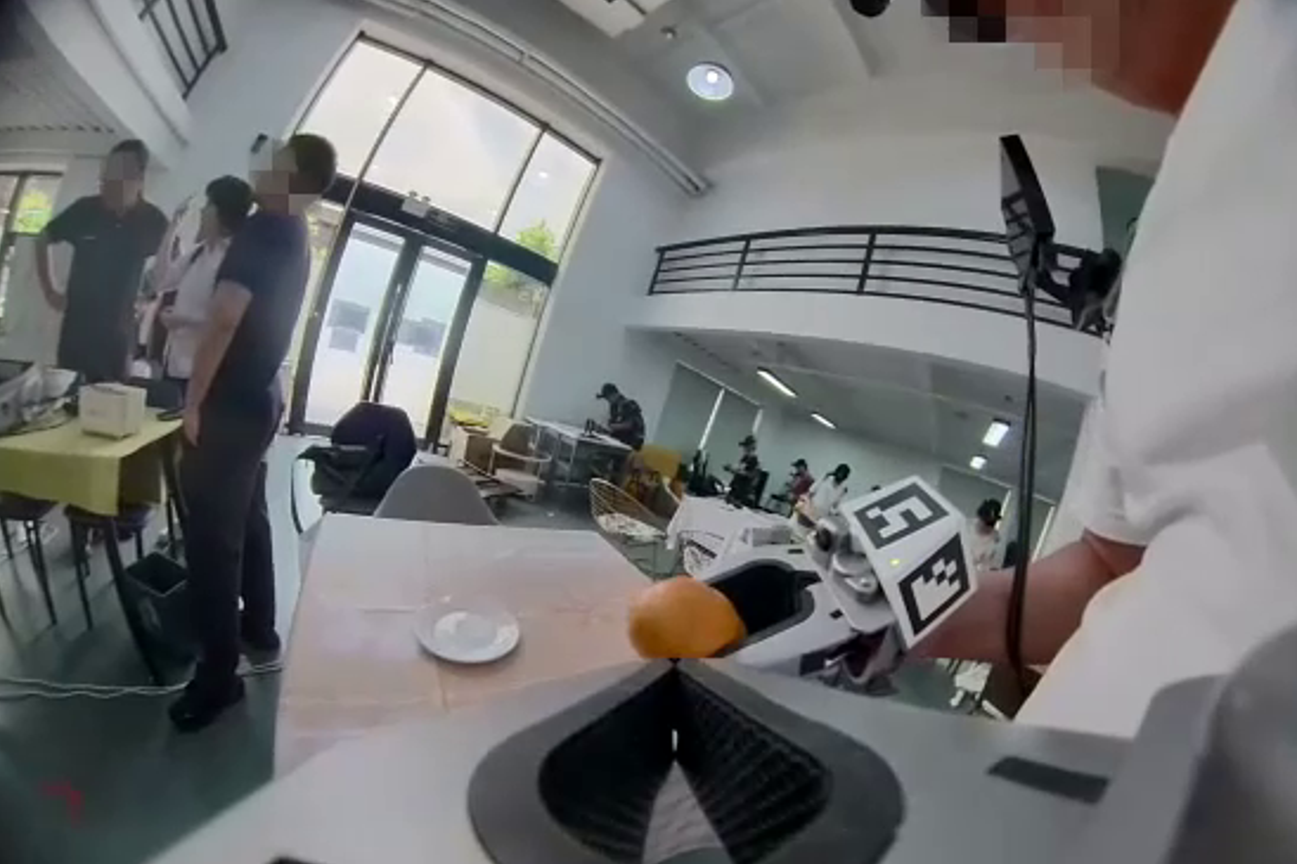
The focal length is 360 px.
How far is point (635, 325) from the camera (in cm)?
491.1
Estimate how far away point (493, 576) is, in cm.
63.4
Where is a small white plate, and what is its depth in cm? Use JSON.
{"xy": [453, 633], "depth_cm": 44.4}
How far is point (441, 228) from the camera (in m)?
3.096
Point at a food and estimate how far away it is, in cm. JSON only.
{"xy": [680, 616], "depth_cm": 19.8}
